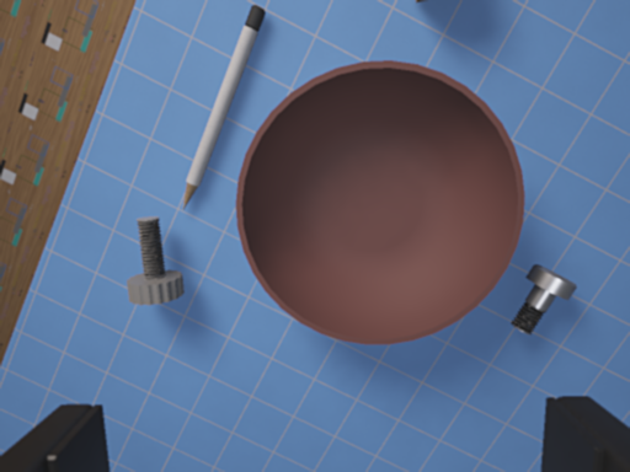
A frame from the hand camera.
**Question:** How far apart are the bolt at 154,274 and the surface at 197,113 in real space, point to point? Reply in plain English.
**Answer:** Close to 8.9 centimetres.

**Question:** what's the real distance the bowl at 380,202 to the surface at 553,213
Reply in plain English.
**Answer:** I get 9.2 centimetres.

**Question:** What's the z-distance of the bowl at 380,202 from the camera? Reply in plain English.
**Answer:** Roughly 23.1 centimetres.

**Question:** What's the z-distance of the bolt at 154,274 from the camera? Reply in plain English.
**Answer:** 23.1 centimetres from the camera.

**Question:** What's the depth of the surface at 193,408 in this frame? Reply in plain English.
**Answer:** Around 26.7 centimetres.

**Question:** Does the pen at 224,100 lie beyond 40 centimetres of the camera?
**Answer:** No.

**Question:** How far into the scene is the surface at 357,5, counting from the camera? Reply in plain English.
**Answer:** Somewhere near 21.5 centimetres.

**Question:** If I drew a straight line from the pen at 224,100 to the surface at 102,200, how long would it be? Reply in plain English.
**Answer:** It's about 9.1 centimetres.

